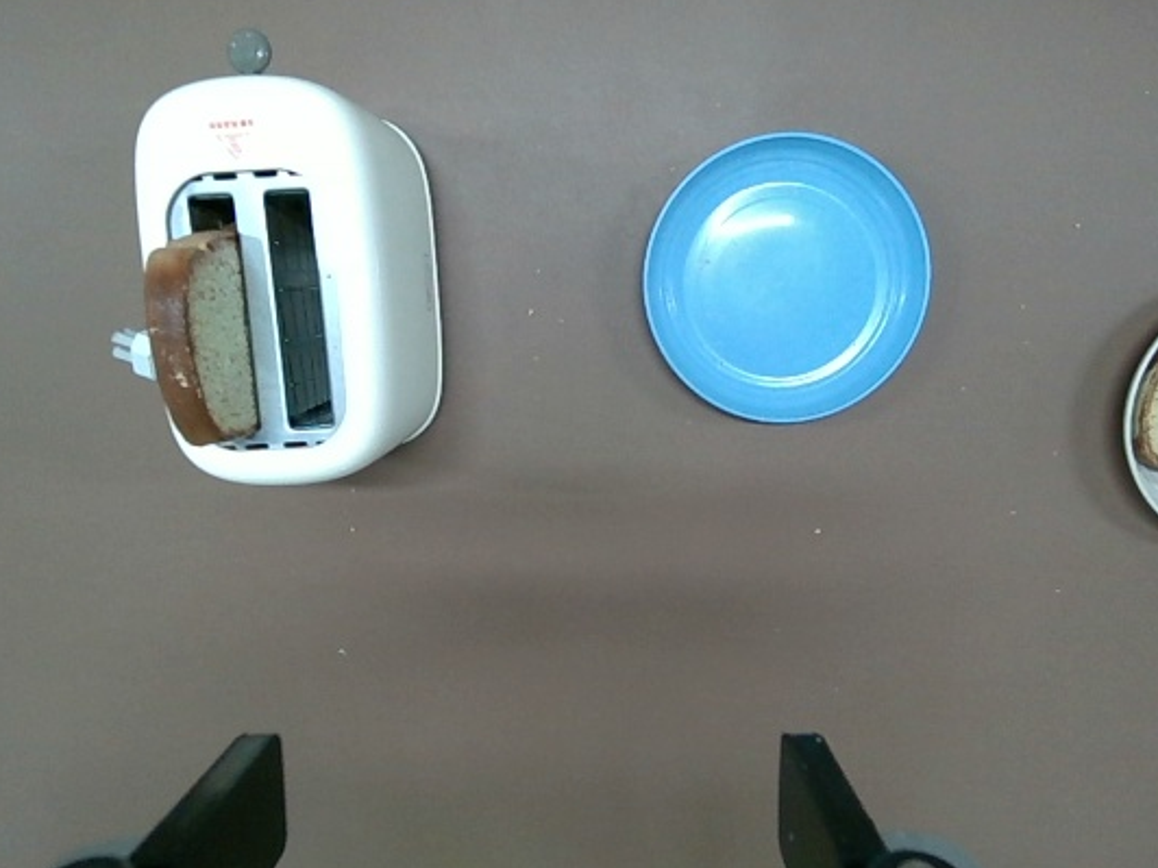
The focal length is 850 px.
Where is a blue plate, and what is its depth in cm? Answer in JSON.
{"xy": [786, 266], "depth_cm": 59.6}
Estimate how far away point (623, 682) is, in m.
0.66
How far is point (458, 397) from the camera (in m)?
0.62
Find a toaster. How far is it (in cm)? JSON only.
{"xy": [268, 157], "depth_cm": 44.0}
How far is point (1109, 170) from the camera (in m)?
0.59
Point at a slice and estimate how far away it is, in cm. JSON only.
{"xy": [196, 299], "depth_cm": 39.9}
